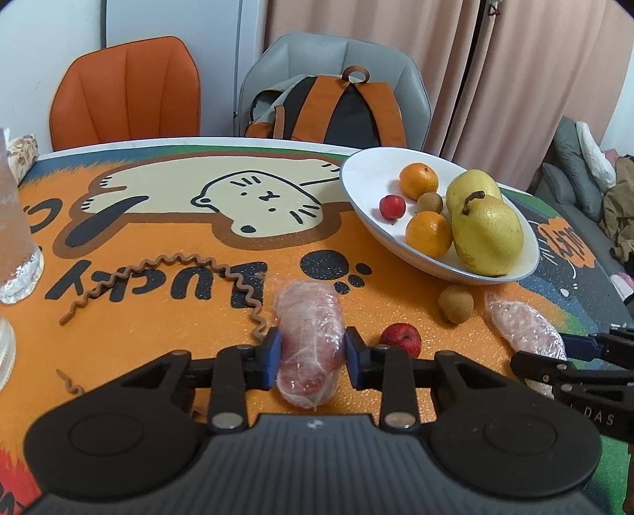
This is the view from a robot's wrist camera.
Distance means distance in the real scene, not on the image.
Let me check the distance from the spot at <509, 323> to the spot at <525, 166>.
1989 millimetres
The spot at <509, 323> — depth?
189 millimetres
how much further back is the spot at <506, 121> compared to the spot at <426, 208>
1021 millimetres
Is the spot at <525, 166> nearer the camera than the spot at <177, 392> is? (yes/no)
no
From this vantage point, how far off is the spot at <382, 263>?
237 millimetres
